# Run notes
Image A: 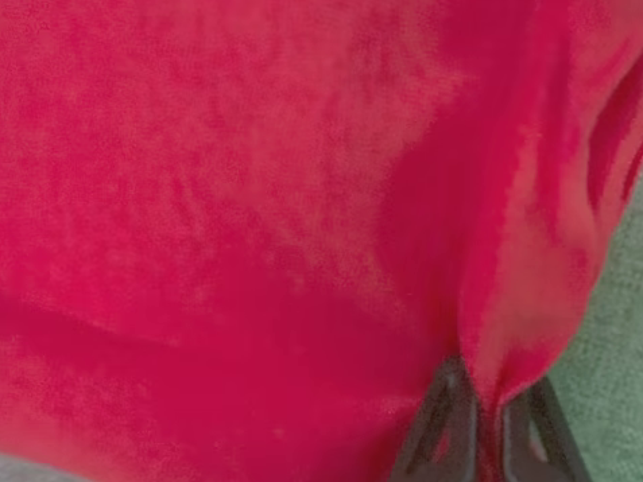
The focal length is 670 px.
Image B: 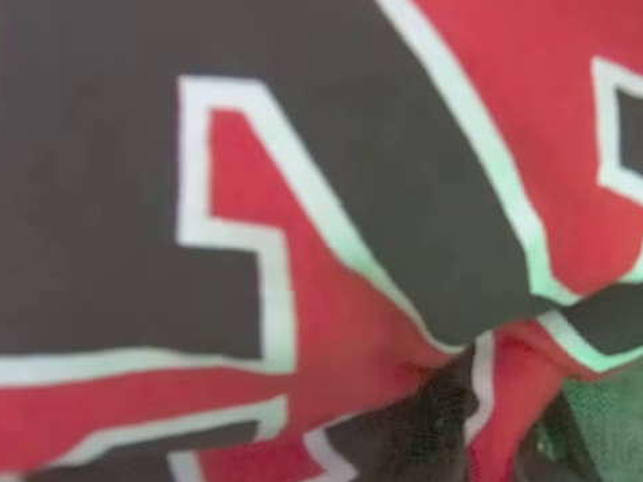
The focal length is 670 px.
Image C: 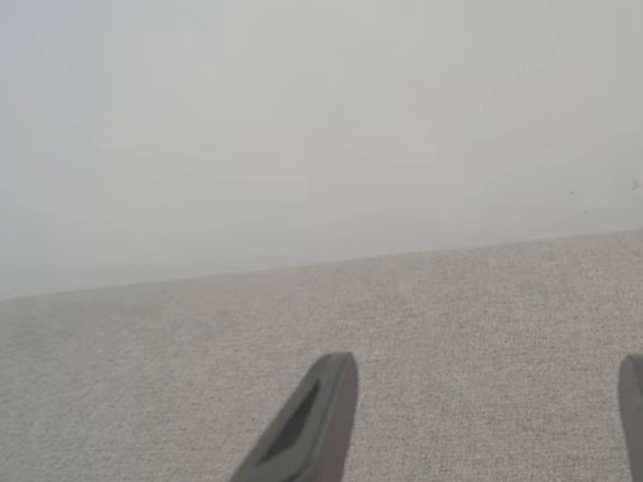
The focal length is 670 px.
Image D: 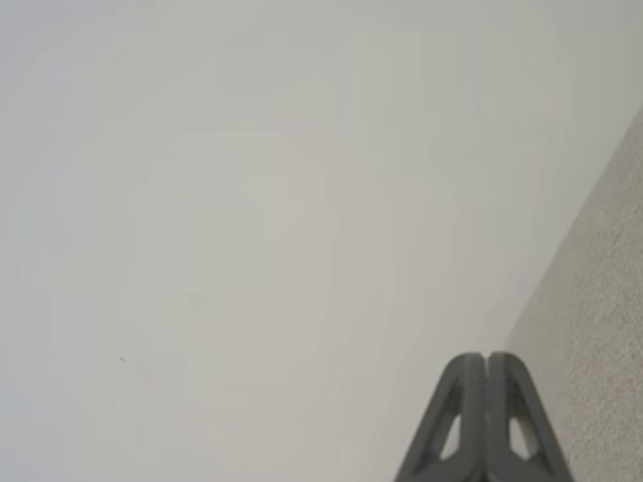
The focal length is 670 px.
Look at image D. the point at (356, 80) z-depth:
23.6 inches
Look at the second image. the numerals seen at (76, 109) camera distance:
2.4 inches
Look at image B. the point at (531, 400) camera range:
2.9 inches
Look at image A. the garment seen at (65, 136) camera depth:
3.9 inches
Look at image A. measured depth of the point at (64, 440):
3.9 inches
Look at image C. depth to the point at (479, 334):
14.6 inches
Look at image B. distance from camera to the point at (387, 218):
2.4 inches
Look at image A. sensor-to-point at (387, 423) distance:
3.5 inches
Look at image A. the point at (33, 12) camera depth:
3.9 inches
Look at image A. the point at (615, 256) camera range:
3.3 inches
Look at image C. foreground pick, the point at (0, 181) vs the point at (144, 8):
the point at (144, 8)
